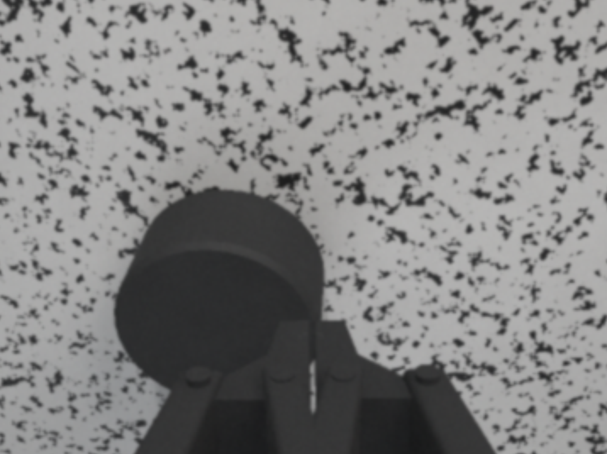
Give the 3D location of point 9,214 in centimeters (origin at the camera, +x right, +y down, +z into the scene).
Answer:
(-7.6, -0.3, 18.8)

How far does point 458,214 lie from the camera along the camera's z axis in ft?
0.589

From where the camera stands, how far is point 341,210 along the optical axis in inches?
7.14

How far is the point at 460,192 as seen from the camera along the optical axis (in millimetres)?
177

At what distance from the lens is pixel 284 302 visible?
163 millimetres

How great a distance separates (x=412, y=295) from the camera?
19.3 cm

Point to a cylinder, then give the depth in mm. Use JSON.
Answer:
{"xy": [216, 285], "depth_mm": 162}

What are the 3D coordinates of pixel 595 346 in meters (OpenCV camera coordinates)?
(0.081, 0.033, 0.198)

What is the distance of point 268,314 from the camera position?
6.51 inches

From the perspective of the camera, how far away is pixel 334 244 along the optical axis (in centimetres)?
18.6

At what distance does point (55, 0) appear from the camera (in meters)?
0.160
